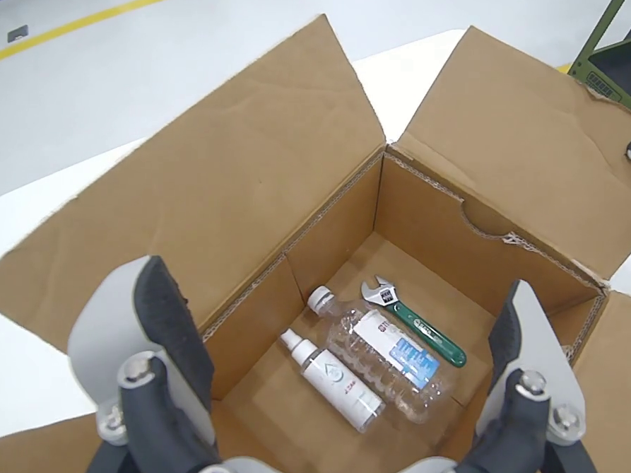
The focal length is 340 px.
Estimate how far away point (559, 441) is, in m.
0.078
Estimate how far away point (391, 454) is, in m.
0.320
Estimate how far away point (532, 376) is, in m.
0.084
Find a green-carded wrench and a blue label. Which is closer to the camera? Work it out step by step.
Green-carded wrench: at (381, 295), depth ≈ 36.1 cm
Blue label: at (420, 365), depth ≈ 32.4 cm
Compare the depths: 32.4 < 36.1
Closer to the camera: blue label
